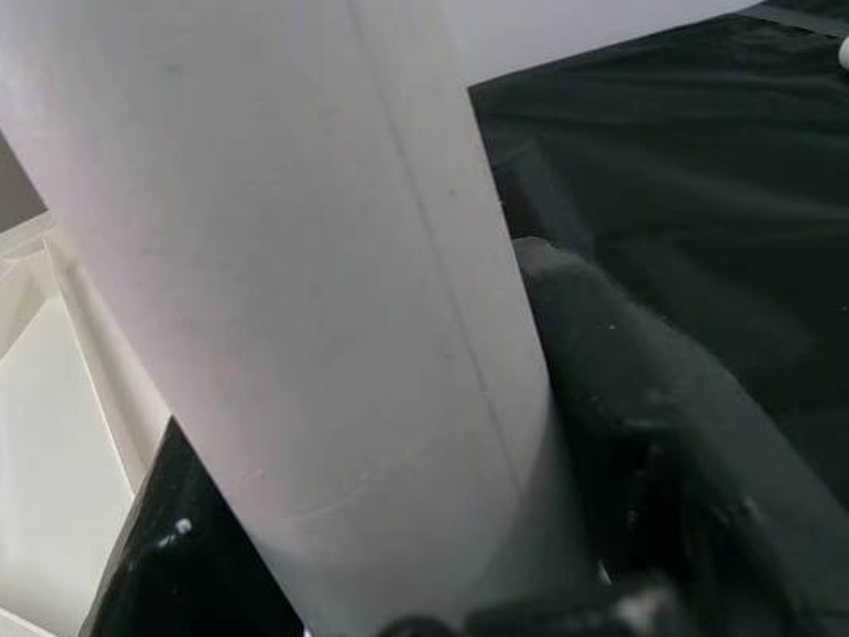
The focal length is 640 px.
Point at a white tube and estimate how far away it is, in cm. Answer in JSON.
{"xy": [218, 81], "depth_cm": 5.9}
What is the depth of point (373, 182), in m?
0.062
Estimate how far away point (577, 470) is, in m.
0.061
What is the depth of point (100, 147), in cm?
6.2
